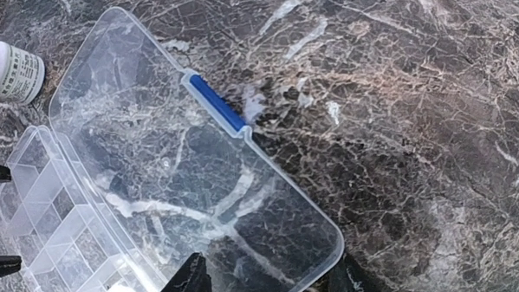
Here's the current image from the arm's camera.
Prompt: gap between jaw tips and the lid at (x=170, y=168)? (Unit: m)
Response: 0.055 m.

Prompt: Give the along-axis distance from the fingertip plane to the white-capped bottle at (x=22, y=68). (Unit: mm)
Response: 56 mm.

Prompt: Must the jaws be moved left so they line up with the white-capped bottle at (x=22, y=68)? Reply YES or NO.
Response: YES.

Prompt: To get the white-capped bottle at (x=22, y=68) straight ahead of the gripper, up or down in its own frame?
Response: Up.

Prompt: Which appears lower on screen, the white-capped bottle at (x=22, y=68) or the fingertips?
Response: The fingertips.

